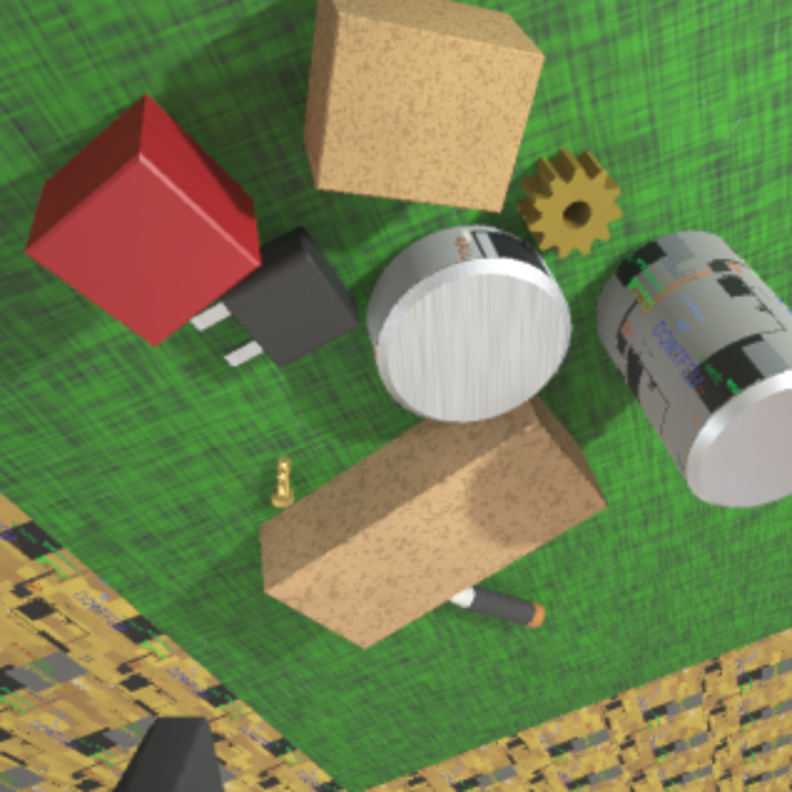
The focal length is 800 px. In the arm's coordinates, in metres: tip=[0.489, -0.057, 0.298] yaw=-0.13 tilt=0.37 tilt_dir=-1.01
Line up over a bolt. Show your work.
Bolt: pixel (282, 484)
Spot straight below the gripper: (340, 121)
Error right in the picture ≈ -0.046 m
Error up in the picture ≈ -0.191 m
Picture right, in the arm's axes = (cos(yaw), sin(yaw)) = (cos(-0.13), sin(-0.13)) = (0.992, -0.130)
Picture up, in the arm's axes = (-sin(yaw), cos(yaw)) = (0.130, 0.992)
Move = error right * picture right + error up * picture up = -0.046 * (0.992, -0.130) + (-0.191) * (0.130, 0.992) = (-0.070, -0.183) m
Target = tip + move = (0.489, -0.057) + (-0.070, -0.183) = (0.419, -0.240) m
Length of the move = sqrt((-0.070)^2 + (-0.183)^2) = 0.196 m
Lined up before moving (within 0.02 m)? 0.196 >= 0.02, so no
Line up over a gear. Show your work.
Gear: pixel (561, 190)
Spot straight below the gripper: (340, 121)
Error right in the picture ≈ 0.084 m
Error up in the picture ≈ -0.044 m
Picture right, in the arm's axes = (cos(yaw), sin(yaw)) = (cos(-0.13), sin(-0.13)) = (0.992, -0.130)
Picture up, in the arm's axes = (-sin(yaw), cos(yaw)) = (0.130, 0.992)
Move = error right * picture right + error up * picture up = 0.084 * (0.992, -0.130) + (-0.044) * (0.130, 0.992) = (0.078, -0.055) m
Target = tip + move = (0.489, -0.057) + (0.078, -0.055) = (0.567, -0.112) m
Length of the move = sqrt(0.078^2 + (-0.055)^2) = 0.095 m
Lined up before moving (within 0.02 m)? 0.095 >= 0.02, so no
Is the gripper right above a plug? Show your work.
Plug: pixel (285, 302)
Spot straight below the gripper: (340, 121)
Error right in the picture ≈ -0.027 m
Error up in the picture ≈ -0.075 m
Picture right, in the arm's axes = (cos(yaw), sin(yaw)) = (cos(-0.13), sin(-0.13)) = (0.992, -0.130)
Picture up, in the arm's axes = (-sin(yaw), cos(yaw)) = (0.130, 0.992)
Move = error right * picture right + error up * picture up = -0.027 * (0.992, -0.130) + (-0.075) * (0.130, 0.992) = (-0.037, -0.071) m
Target = tip + move = (0.489, -0.057) + (-0.037, -0.071) = (0.452, -0.128) m
Length of the move = sqrt((-0.037)^2 + (-0.071)^2) = 0.080 m
Lined up (within 0.02 m)? 0.080 >= 0.02, so no
